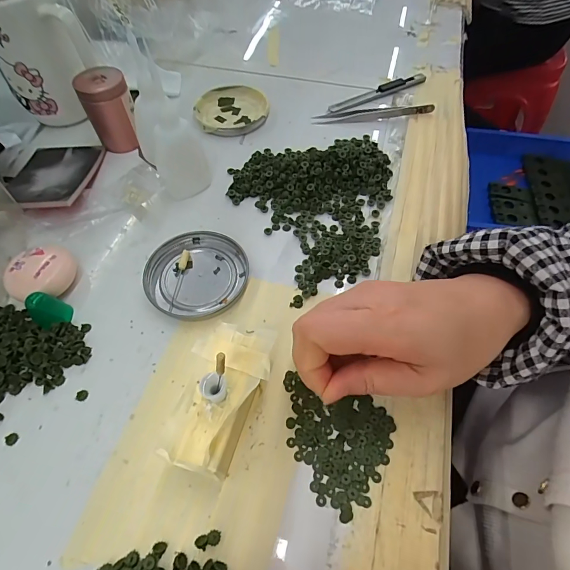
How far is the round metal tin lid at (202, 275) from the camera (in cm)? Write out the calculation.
Edge pixels: (142, 275), (249, 275)
True span ≈ 8.4 cm
Apparent span = 249 - 142 = 107 px
Focal length ≈ 370 px
Distance from the camera = focal length · true span / apparent span = 370 · 8.4 / 107 = 29.0 cm
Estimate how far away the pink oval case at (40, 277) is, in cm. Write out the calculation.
Edge pixels: (3, 274), (76, 274)
True span ≈ 5.6 cm
Apparent span = 76 - 3 = 73 px
Distance from the camera = focal length · true span / apparent span = 370 · 5.6 / 73 = 28.4 cm
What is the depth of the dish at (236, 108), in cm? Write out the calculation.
Edge pixels: (193, 110), (269, 110)
True span ≈ 8.3 cm
Apparent span = 269 - 193 = 76 px
Distance from the camera = focal length · true span / apparent span = 370 · 8.3 / 76 = 40.4 cm
